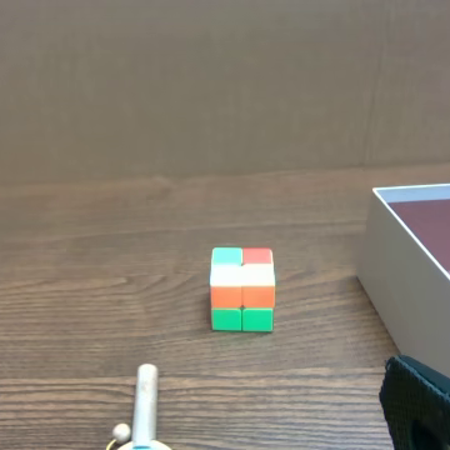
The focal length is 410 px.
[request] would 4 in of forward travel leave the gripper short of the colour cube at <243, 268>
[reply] yes
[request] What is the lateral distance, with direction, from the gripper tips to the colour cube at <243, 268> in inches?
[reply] right 1.7 in
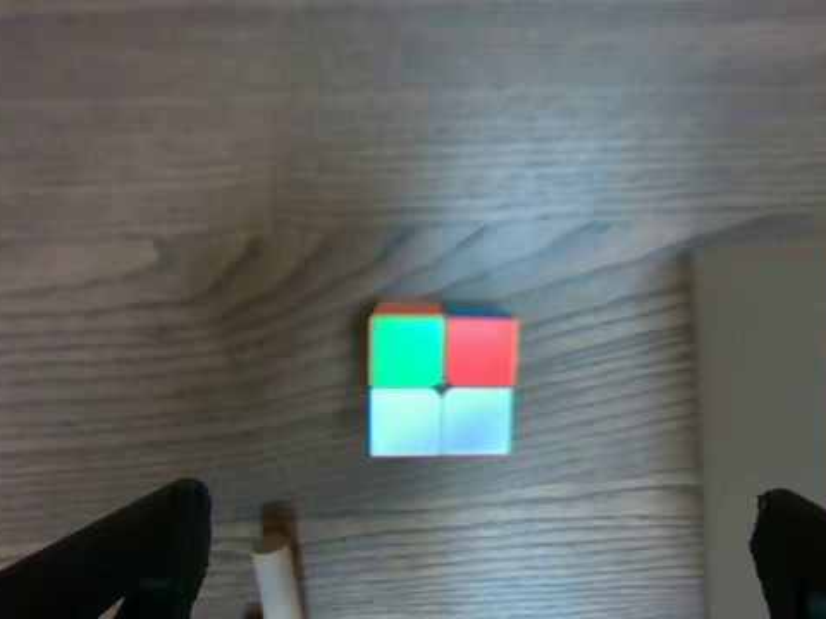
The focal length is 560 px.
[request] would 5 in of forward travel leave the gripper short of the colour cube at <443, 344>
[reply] no
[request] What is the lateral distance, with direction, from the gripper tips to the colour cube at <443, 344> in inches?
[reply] left 0.6 in
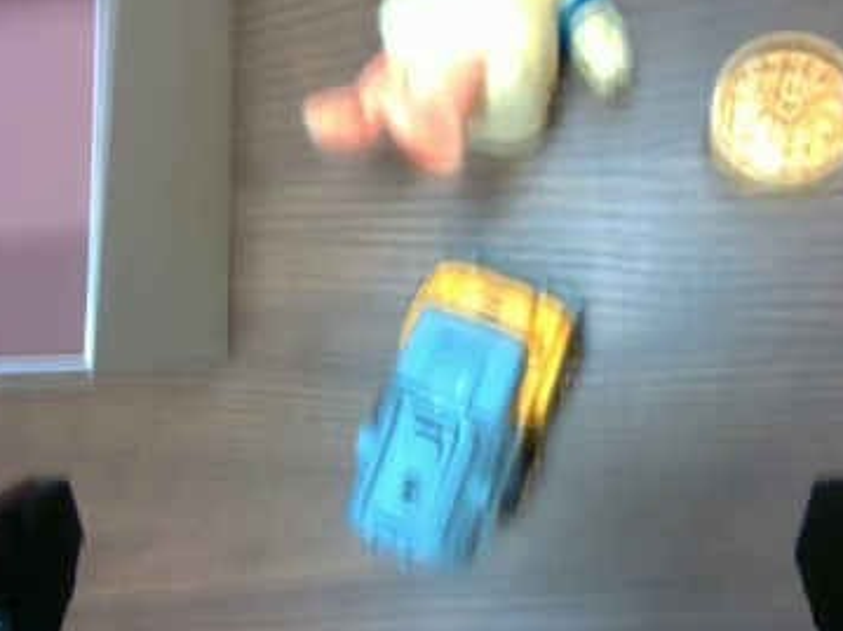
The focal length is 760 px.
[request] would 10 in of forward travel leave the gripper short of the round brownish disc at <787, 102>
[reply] no
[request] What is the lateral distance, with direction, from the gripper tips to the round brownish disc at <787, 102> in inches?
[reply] right 5.0 in
